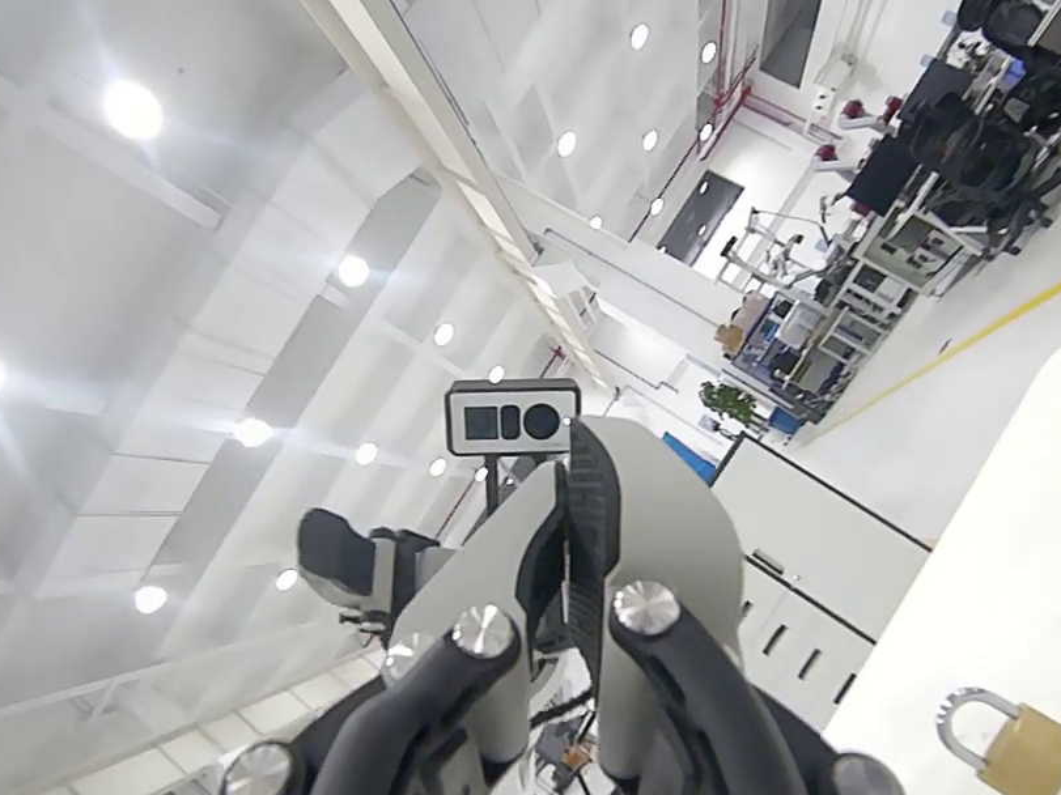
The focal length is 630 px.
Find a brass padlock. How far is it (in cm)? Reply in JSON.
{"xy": [1035, 752], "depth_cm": 28.6}
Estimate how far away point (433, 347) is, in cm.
510.4
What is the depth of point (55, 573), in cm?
333.8
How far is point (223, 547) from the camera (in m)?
4.204
